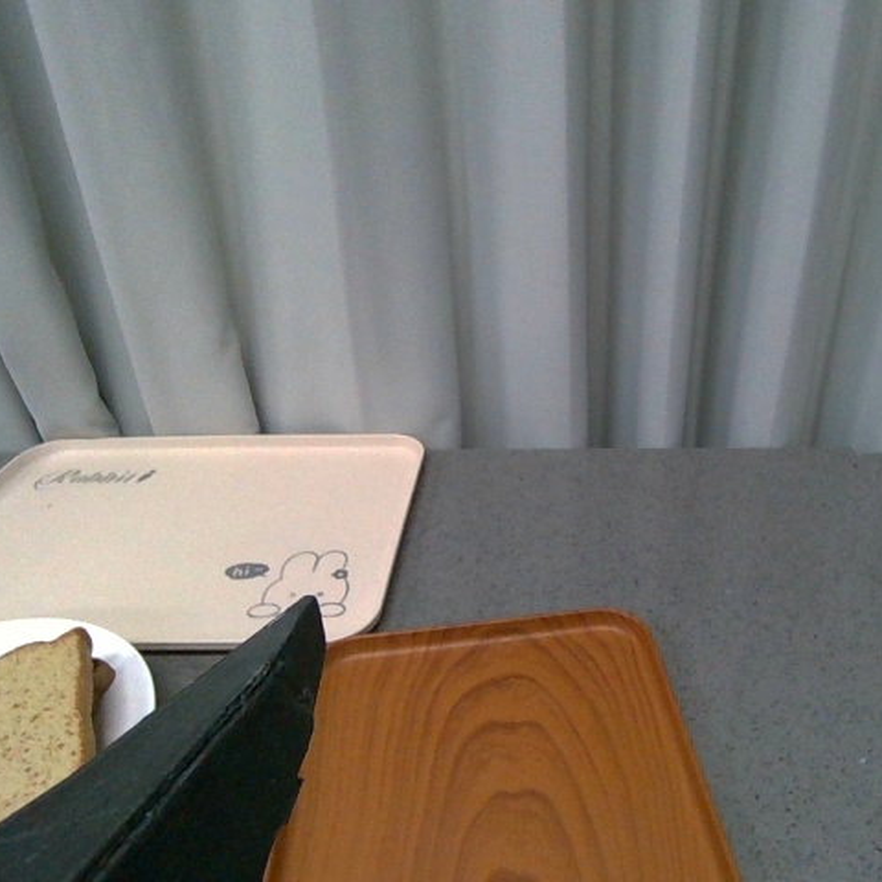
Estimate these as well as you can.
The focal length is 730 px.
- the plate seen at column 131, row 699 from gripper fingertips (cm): 42.0
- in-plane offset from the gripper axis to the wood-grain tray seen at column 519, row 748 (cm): 2.6 left, 28.3 down
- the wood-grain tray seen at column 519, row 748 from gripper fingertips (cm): 34.5
